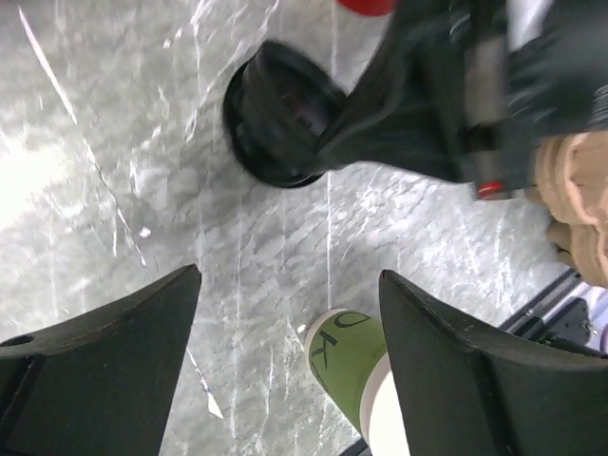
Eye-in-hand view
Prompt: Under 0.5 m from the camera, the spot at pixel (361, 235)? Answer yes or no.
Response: Yes.

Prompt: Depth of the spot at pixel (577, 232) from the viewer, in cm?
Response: About 39.7 cm.

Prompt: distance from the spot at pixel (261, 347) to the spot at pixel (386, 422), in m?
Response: About 0.115 m apart.

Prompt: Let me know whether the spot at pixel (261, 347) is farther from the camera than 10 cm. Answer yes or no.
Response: Yes.

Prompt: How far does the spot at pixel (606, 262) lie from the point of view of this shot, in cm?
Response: Roughly 39.5 cm from the viewpoint.

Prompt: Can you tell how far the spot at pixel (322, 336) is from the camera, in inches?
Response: Maybe 11.1 in.

